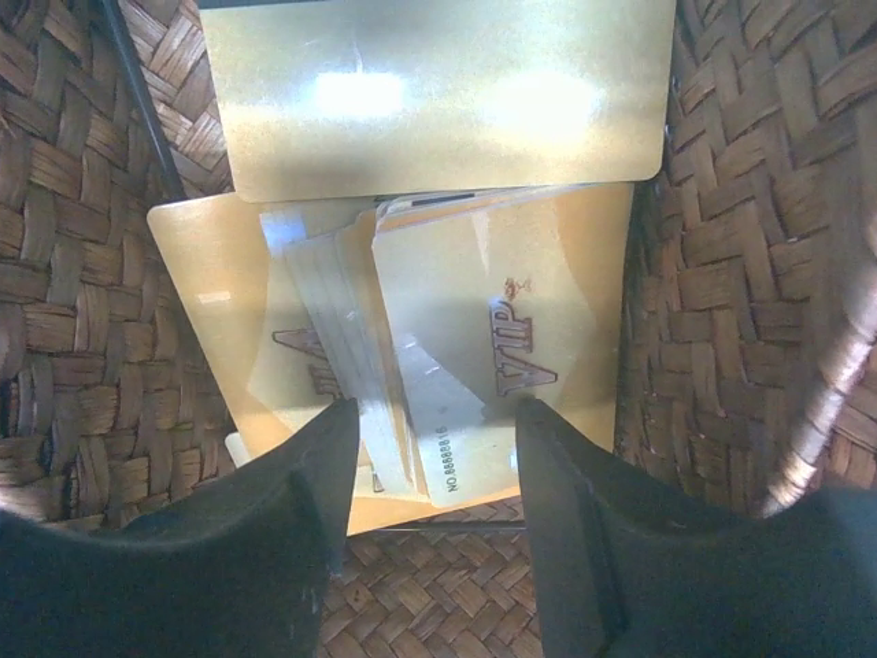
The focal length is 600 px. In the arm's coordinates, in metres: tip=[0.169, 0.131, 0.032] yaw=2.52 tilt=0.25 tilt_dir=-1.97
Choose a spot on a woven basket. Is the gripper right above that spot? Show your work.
Woven basket: at (29, 342)
Spot straight below the gripper: (412, 405)
Offset right in the image: about -0.051 m
Offset up in the image: about 0.049 m
Image right, in the arm's axes = (cos(yaw), sin(yaw)) = (cos(2.52), sin(2.52)) = (-0.813, 0.582)
Image up, in the arm's axes = (-sin(yaw), cos(yaw)) = (-0.582, -0.813)
Move = offset right * image right + offset up * image up = -0.051 * (-0.813, 0.582) + 0.049 * (-0.582, -0.813) = (0.013, -0.070) m
Goal = tip + move = (0.169, 0.131) + (0.013, -0.070) = (0.182, 0.061) m
Distance to move = sqrt(0.013^2 + (-0.070)^2) = 0.071 m
Lined up (within 0.02 m)? 0.071 >= 0.02, so no
